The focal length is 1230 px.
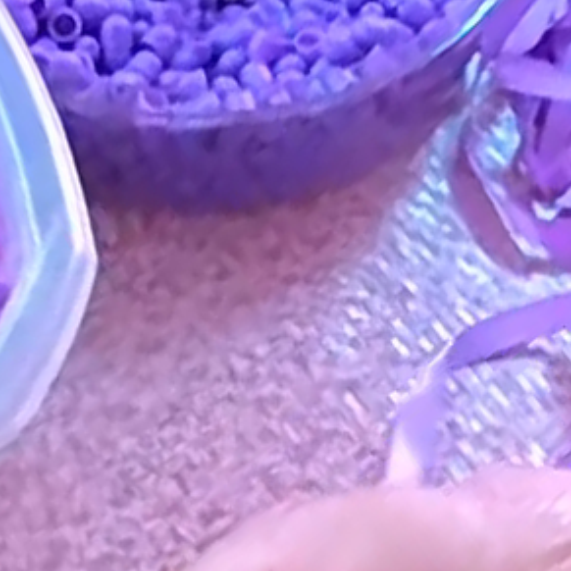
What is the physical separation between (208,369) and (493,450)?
7.6 centimetres

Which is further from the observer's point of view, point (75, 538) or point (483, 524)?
point (75, 538)

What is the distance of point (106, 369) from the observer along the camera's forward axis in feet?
1.062

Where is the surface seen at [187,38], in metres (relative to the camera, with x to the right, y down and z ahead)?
(-0.027, -0.067, 0.332)

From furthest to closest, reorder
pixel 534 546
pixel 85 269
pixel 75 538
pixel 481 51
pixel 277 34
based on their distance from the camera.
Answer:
1. pixel 481 51
2. pixel 277 34
3. pixel 75 538
4. pixel 85 269
5. pixel 534 546

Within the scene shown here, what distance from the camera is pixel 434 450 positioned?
1.037 ft

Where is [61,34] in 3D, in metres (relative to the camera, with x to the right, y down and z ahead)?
(-0.059, -0.067, 0.323)

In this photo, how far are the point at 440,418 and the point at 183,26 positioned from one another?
0.126 m

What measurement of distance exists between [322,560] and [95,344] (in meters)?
0.161

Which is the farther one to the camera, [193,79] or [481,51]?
[481,51]

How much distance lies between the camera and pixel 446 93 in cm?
38.2

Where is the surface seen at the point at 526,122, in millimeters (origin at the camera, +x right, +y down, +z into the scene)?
(72, -49, 372)

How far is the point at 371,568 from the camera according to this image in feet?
0.583

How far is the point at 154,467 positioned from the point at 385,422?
0.061 meters

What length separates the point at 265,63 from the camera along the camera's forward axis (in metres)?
0.328

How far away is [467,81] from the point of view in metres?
0.386

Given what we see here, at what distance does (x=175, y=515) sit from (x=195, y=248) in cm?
8.0

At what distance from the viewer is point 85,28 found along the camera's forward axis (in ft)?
1.072

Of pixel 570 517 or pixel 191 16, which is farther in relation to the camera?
pixel 191 16

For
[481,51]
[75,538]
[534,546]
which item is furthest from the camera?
[481,51]

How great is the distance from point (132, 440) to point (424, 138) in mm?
132

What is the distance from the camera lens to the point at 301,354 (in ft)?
1.087

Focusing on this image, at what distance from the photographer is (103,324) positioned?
331mm
